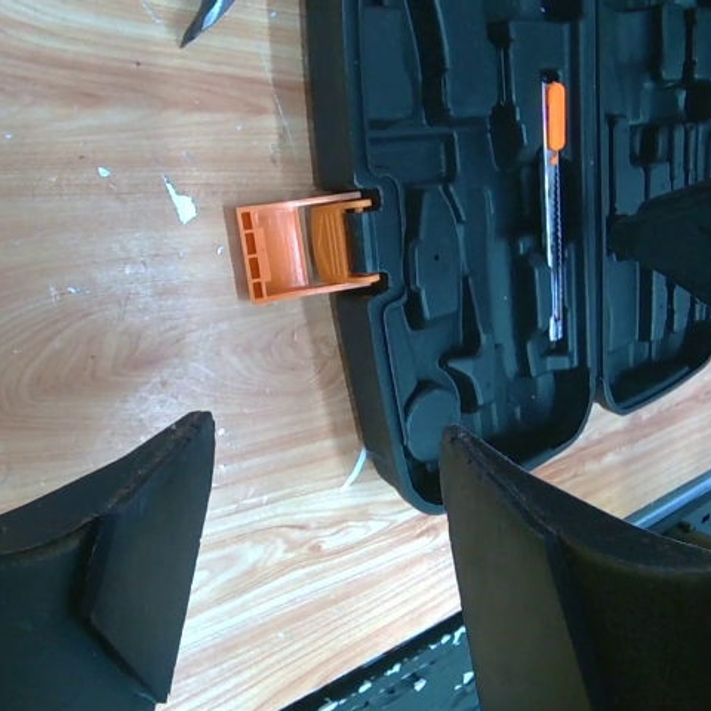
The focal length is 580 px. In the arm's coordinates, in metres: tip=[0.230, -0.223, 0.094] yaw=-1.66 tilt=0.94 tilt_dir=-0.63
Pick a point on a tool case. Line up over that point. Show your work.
Tool case: pixel (422, 85)
Spot straight below the gripper: (199, 388)
Error right in the image ≈ 0.086 m
Error up in the image ≈ 0.123 m
Image right, in the arm's axes = (cos(yaw), sin(yaw)) = (cos(-1.66), sin(-1.66)) = (-0.089, -0.996)
Image up, in the arm's axes = (-sin(yaw), cos(yaw)) = (0.996, -0.089)
Move = error right * image right + error up * image up = 0.086 * (-0.089, -0.996) + 0.123 * (0.996, -0.089) = (0.115, -0.097) m
New position = tip + move = (0.230, -0.223) + (0.115, -0.097) = (0.345, -0.320) m
Distance to move = sqrt(0.115^2 + (-0.097)^2) = 0.150 m
Lined up before the move (within 0.02 m)? 0.150 >= 0.02, so no
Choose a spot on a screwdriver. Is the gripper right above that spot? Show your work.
Screwdriver: pixel (553, 89)
Spot straight below the gripper: (199, 388)
Error right in the image ≈ 0.155 m
Error up in the image ≈ 0.132 m
Image right, in the arm's axes = (cos(yaw), sin(yaw)) = (cos(-1.66), sin(-1.66)) = (-0.089, -0.996)
Image up, in the arm's axes = (-sin(yaw), cos(yaw)) = (0.996, -0.089)
Move = error right * image right + error up * image up = 0.155 * (-0.089, -0.996) + 0.132 * (0.996, -0.089) = (0.118, -0.166) m
New position = tip + move = (0.230, -0.223) + (0.118, -0.166) = (0.348, -0.389) m
Distance to move = sqrt(0.118^2 + (-0.166)^2) = 0.204 m
Lined up (within 0.02 m)? 0.204 >= 0.02, so no
